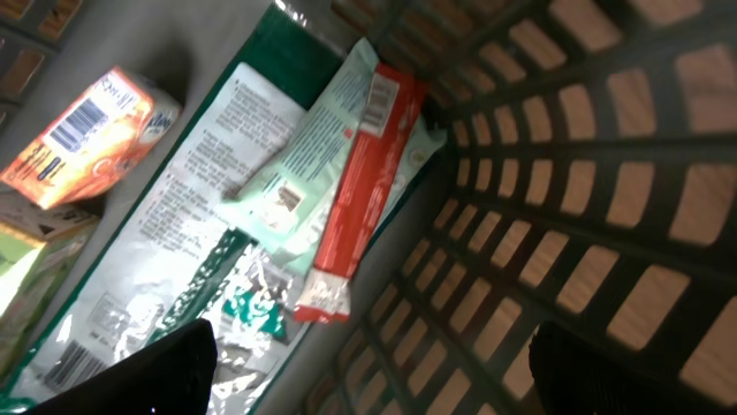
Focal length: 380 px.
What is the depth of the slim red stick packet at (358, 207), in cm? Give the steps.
Actual size ≈ 15.1 cm
Edge pixels: (320, 321), (403, 74)
Size in pixels = √((403 − 320)² + (321 − 74)²) = 261 px
Depth = focal length × actual size ÷ size in pixels = 380 × 15.1 ÷ 261 = 22.0 cm
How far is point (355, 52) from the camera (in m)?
0.218
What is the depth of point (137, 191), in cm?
22.3
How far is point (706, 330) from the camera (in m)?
0.094
